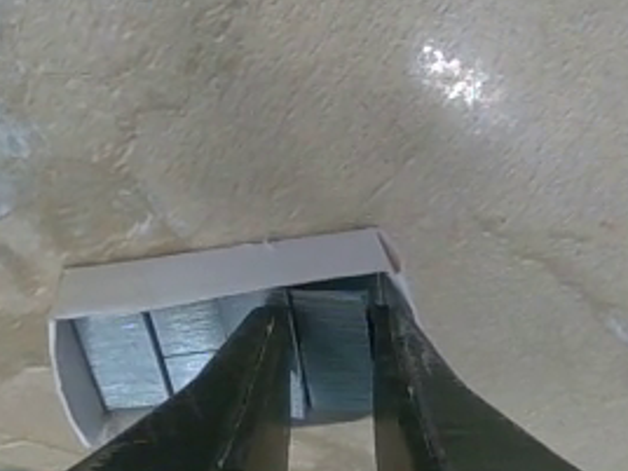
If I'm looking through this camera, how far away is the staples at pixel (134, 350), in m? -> 0.159
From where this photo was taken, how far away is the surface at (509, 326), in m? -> 0.167
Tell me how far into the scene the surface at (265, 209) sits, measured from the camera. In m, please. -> 0.151
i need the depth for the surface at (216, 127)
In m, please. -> 0.143
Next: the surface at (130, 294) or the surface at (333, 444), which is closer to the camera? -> surface at (130, 294)
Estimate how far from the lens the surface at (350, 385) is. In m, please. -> 0.155
